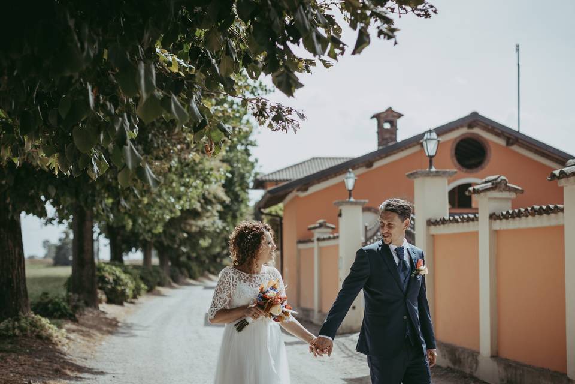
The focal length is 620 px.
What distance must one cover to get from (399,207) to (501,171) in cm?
1805

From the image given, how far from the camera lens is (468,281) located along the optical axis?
31.3 ft

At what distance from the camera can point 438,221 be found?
33.9ft

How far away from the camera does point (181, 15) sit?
4004 mm

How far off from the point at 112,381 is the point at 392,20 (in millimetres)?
7360

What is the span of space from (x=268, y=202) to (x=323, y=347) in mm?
19646

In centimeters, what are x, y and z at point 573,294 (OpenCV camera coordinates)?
(312, 112, 681)

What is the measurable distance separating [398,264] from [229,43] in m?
2.09

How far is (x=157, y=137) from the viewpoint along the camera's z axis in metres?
12.4

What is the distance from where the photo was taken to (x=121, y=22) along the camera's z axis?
11.9 ft

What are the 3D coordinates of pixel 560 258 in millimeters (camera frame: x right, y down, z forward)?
(3205, 776, 7305)

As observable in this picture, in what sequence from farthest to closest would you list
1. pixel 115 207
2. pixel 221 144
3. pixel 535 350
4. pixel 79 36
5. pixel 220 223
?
pixel 220 223 > pixel 115 207 > pixel 535 350 > pixel 221 144 > pixel 79 36

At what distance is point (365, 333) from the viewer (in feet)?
15.8

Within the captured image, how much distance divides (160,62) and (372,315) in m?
2.67

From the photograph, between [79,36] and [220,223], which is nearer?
[79,36]

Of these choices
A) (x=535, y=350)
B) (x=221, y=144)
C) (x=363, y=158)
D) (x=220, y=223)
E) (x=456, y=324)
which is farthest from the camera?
(x=220, y=223)

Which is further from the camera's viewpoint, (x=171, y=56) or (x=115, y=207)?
(x=115, y=207)

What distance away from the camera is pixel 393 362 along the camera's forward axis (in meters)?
4.57

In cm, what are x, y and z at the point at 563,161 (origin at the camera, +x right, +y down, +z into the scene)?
(949, -104, 2144)

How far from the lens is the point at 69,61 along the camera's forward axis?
264 cm

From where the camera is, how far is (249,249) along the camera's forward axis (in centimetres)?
485

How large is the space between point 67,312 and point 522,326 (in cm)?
1037

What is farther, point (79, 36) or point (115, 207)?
point (115, 207)
